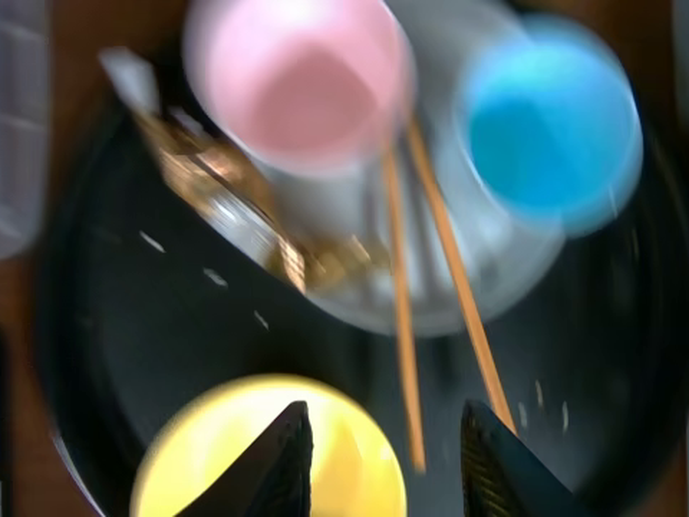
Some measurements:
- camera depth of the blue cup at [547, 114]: 0.199 m.
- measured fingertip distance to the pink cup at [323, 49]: 0.163 m.
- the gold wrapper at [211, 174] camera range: 0.218 m.
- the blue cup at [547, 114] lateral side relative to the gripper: Right.
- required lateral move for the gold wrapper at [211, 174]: Left.
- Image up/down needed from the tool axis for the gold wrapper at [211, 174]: Up.
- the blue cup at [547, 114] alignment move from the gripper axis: Right by 0.068 m / up by 0.041 m.
